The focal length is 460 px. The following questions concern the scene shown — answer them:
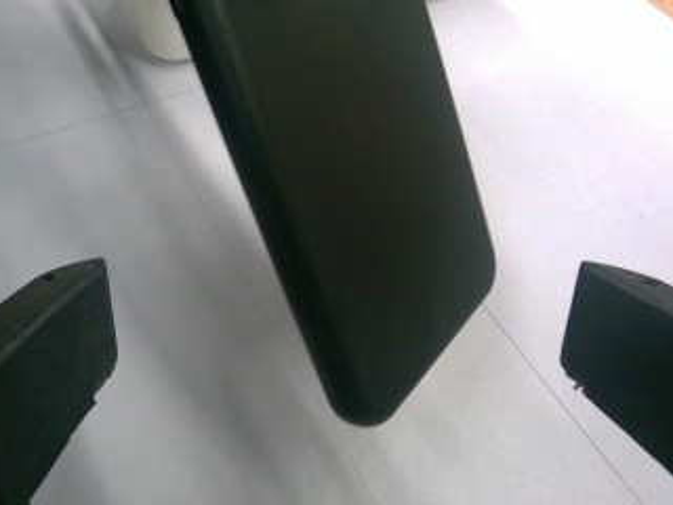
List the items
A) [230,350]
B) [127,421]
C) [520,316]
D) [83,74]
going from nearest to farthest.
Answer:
1. [127,421]
2. [230,350]
3. [520,316]
4. [83,74]

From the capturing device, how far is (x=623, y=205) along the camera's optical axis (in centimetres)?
27.0

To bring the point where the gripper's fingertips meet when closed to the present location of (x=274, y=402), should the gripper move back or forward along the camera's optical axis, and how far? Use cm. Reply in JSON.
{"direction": "forward", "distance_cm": 6.9}

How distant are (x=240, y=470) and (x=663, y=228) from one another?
0.254 m

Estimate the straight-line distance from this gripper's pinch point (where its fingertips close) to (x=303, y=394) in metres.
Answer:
0.090

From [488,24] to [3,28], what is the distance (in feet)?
1.037

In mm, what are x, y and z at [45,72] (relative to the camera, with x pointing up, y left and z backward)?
(101, 163, -240)

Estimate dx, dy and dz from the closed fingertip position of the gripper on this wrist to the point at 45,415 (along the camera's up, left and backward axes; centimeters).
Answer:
(-1.9, 4.4, 4.5)

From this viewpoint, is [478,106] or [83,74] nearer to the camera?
[83,74]

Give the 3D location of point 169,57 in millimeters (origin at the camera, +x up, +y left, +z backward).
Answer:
(112, 96, -254)

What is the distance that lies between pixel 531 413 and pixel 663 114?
0.771 feet

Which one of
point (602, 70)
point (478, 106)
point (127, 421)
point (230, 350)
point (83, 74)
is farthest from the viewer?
point (602, 70)

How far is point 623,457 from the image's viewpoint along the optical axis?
7.83 inches

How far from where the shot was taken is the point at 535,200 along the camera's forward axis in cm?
25.9

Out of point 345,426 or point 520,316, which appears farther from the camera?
point 520,316

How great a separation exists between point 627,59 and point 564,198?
152 mm

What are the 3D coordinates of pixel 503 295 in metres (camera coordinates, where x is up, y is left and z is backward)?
(-0.021, -0.079, -0.226)

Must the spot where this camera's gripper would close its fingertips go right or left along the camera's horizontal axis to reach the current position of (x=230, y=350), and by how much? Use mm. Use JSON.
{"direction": "left", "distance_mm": 43}

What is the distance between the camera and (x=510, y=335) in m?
0.216

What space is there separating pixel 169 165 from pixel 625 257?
241mm

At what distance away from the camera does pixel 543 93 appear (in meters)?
0.306

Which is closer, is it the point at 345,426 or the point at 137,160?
the point at 345,426

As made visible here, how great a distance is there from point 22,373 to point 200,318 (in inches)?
5.19

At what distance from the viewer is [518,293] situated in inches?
8.98

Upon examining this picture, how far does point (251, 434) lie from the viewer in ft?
0.572

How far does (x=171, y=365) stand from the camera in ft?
0.593

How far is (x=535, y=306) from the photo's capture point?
226 mm
